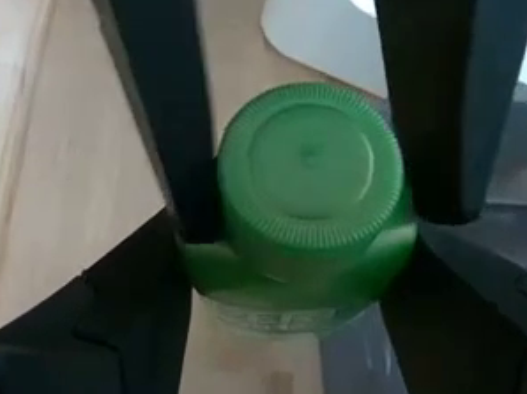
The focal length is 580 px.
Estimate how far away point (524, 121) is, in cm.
23.5
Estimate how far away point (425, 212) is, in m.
0.09
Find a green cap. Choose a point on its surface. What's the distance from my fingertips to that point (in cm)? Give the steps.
Where the fingertips would meet: pixel (296, 232), depth ~ 10.9 cm
Green cap: pixel (310, 163), depth ~ 8.1 cm
Forward = object depth - fingertip depth = 8.1 - 10.9 = -2.8 cm
Right of the fingertips ~ -0.1 cm
Down from the fingertips ~ -1.4 cm
Distance = sqrt(forward**2 + right**2 + down**2) = sqrt((-2.8)**2 + (-0.1)**2 + (-1.4)**2) = 3.1 cm
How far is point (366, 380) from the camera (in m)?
0.24
